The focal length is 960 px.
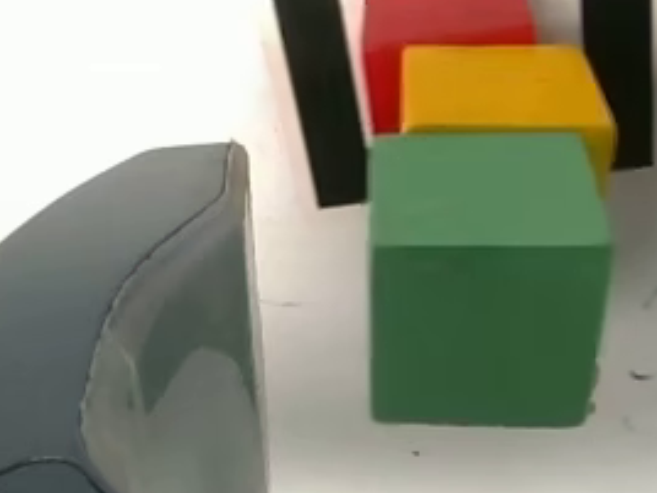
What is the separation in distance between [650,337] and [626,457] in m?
0.05

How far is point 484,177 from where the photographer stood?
17.5 cm

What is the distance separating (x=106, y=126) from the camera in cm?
28.5

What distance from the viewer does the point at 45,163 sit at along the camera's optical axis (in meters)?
0.29

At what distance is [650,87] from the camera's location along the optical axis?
0.886ft

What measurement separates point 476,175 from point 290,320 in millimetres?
156

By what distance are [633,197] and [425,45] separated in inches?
3.95

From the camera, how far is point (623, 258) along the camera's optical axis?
0.988ft

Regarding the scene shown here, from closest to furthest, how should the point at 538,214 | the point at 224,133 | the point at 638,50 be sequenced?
the point at 538,214 → the point at 638,50 → the point at 224,133

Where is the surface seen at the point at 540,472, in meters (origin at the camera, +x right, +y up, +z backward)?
(0.076, -0.081, -0.354)

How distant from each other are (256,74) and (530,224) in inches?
5.14

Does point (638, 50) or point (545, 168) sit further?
point (638, 50)

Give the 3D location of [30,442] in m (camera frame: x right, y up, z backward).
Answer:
(-0.024, -0.016, -0.075)

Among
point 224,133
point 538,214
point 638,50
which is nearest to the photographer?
point 538,214

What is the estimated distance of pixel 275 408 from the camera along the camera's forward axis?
1.130 feet

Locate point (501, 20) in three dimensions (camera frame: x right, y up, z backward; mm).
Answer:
(40, 52, -226)

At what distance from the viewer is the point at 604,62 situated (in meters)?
0.27

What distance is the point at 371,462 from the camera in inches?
14.06

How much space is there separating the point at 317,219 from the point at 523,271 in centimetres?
14.3

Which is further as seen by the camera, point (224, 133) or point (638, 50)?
point (224, 133)

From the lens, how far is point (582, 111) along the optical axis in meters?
0.19

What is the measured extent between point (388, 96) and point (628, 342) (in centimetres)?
13.8
